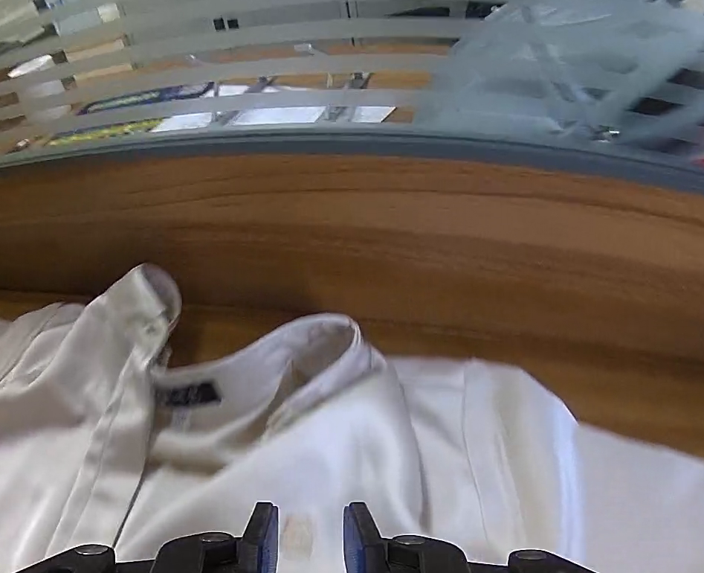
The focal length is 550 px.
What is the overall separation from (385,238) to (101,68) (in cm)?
20.3

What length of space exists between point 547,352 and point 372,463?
0.427 ft

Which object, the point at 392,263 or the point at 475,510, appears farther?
the point at 392,263

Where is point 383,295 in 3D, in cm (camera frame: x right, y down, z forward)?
(1.9, 0.5, 34.6)

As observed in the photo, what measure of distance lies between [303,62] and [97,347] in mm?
211

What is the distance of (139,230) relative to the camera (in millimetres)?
365

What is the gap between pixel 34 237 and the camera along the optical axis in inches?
15.33

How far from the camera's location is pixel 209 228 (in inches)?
13.79

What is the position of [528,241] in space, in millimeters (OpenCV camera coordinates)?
(96, -26, 295)

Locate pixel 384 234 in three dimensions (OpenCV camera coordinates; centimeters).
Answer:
(1.9, -3.0, 32.0)

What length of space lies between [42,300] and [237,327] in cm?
18.4

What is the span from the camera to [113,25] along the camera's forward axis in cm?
28.2

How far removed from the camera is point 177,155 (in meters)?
0.31

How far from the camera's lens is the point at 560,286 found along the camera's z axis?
1.017ft

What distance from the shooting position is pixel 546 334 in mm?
324

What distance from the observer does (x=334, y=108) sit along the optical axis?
11.44 inches

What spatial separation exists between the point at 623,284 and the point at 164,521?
28.0 centimetres

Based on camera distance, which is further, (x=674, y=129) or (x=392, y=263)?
(x=392, y=263)

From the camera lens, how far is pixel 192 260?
371 mm

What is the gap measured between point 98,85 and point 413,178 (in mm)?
203
